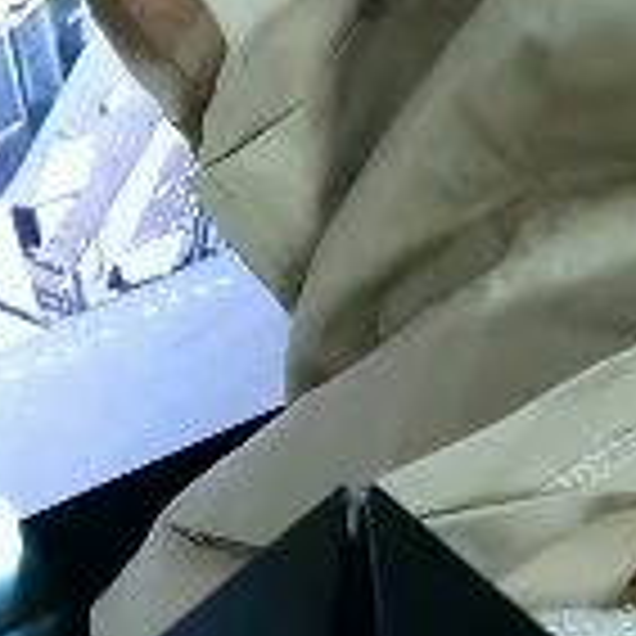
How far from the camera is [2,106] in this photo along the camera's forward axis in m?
0.282

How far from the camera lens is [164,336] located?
1.081 ft

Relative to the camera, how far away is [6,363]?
30.5cm

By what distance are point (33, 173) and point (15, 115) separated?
1.6cm

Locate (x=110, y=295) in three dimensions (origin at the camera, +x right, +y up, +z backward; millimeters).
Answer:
(-60, 6, -313)

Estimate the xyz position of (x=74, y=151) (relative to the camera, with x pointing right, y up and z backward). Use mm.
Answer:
(-66, 45, -295)

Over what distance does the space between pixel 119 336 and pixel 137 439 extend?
0.123 ft

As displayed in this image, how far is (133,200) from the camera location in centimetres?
30.9

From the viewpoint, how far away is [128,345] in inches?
12.70

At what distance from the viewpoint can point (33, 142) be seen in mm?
289

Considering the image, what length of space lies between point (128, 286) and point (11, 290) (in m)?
0.034

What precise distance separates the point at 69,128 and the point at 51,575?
0.462 ft

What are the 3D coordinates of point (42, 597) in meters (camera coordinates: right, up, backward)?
(-0.087, -0.089, -0.340)

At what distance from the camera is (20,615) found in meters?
0.339

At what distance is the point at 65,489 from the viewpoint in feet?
1.088

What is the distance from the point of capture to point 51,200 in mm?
295
